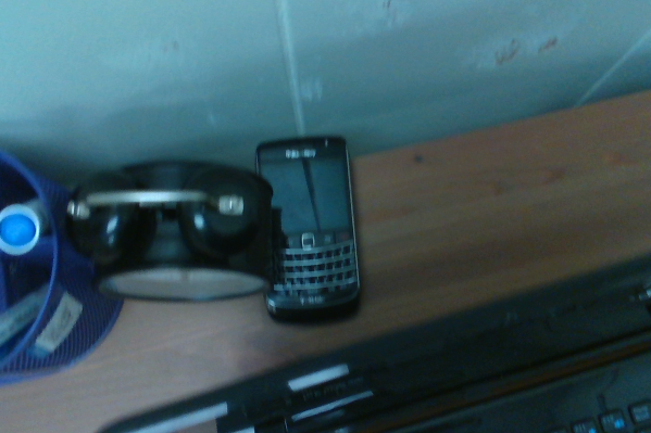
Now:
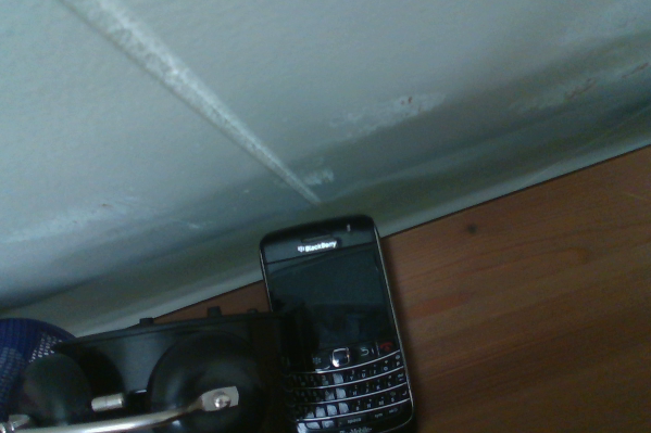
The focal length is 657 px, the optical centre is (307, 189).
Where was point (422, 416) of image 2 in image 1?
[364, 299]
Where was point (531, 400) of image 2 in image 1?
[447, 291]
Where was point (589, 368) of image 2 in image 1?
[493, 272]
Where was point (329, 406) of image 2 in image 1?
[295, 278]
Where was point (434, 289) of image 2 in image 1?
[384, 201]
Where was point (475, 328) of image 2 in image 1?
[412, 233]
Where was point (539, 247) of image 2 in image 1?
[467, 179]
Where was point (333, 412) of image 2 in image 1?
[297, 283]
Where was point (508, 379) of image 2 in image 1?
[431, 273]
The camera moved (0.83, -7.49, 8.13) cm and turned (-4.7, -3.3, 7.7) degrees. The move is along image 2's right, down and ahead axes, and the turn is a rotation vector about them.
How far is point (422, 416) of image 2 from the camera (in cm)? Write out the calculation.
Match in image 1: (364, 299)
Lens distortion: small
With the camera's turn undone = (364, 299) rotated by (4.7, 3.3, -7.7) degrees = (412, 234)
Disparity in y = 234 - 416 = -182 px
Pixels from centre = 234 - 189 = 45 px
Depth = (focal length × move down - pixels from centre × move ahead) / disparity = (657 × (-7.49) - 45 × 8.13) / (-182) = (-4920.93 - 365.85) / (-182) = -5286.78 / (-182) = 29.0 cm
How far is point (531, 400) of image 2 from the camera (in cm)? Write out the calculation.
Match in image 1: (447, 291)
Lens distortion: small
With the camera's turn undone = (447, 291) rotated by (4.7, 3.3, -7.7) degrees = (495, 215)
Disparity in y = 215 - 400 = -185 px
Pixels from centre = 215 - 189 = 26 px
Depth = (focal length × move down - pixels from centre × move ahead) / disparity = (657 × (-7.49) - 26 × 8.13) / (-185) = (-4920.93 - 211.38) / (-185) = -5132.31 / (-185) = 27.7 cm
